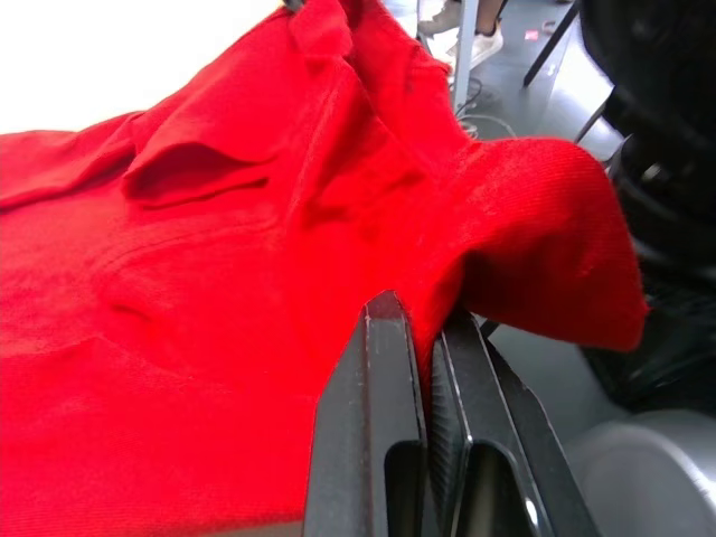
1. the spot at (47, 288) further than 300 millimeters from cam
no
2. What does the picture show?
A dark two-fingered gripper is pinching part of a red cloth garment that is spread over a surface, with a grey floor and someone's shoes in the background.
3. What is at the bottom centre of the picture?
It is a dark gripper with two fingers.
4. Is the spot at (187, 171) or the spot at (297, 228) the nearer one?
spot at (297, 228)
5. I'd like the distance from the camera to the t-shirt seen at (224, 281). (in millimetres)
144
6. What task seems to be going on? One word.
Folding
